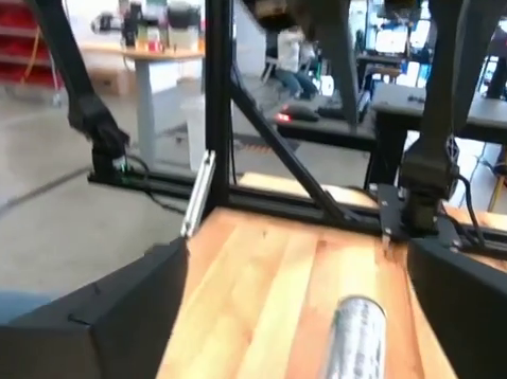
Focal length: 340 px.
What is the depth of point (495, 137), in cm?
87.6
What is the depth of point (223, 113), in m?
0.564
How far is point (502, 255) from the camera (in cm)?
55.3
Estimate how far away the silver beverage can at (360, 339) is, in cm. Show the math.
Physical size ~ 5.2 cm
Edges: (330, 338), (385, 340)
Size in pixels = sqrt((385 - 330)**2 + (340 - 338)**2) = 55 px
Distance from the camera = focal length * physical size / size in pixels = 340 * 5.2 / 55 = 32.1 cm
